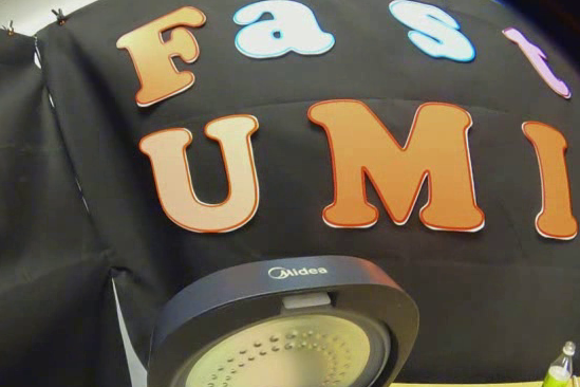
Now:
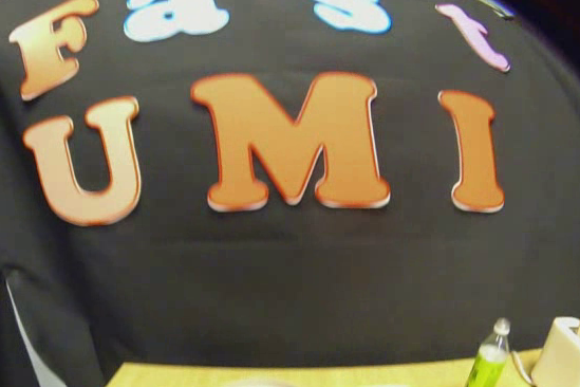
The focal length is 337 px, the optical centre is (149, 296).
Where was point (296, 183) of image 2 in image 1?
[403, 206]
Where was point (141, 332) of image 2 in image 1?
hidden
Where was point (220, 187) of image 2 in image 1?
[334, 206]
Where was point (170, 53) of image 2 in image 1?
[282, 72]
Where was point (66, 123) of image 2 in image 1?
[184, 133]
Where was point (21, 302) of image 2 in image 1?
[126, 303]
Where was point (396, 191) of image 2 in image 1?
[489, 218]
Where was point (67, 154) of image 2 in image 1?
[185, 164]
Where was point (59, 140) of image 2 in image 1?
[178, 149]
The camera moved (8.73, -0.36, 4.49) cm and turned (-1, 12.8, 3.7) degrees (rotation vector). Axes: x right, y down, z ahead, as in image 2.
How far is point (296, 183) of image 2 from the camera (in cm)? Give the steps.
In image 1: (403, 206)
Lens distortion: too large to triangulate
Depth: about 53.0 cm
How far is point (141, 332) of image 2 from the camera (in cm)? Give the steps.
In image 1: hidden, so can't triangulate
Depth: about 84.9 cm
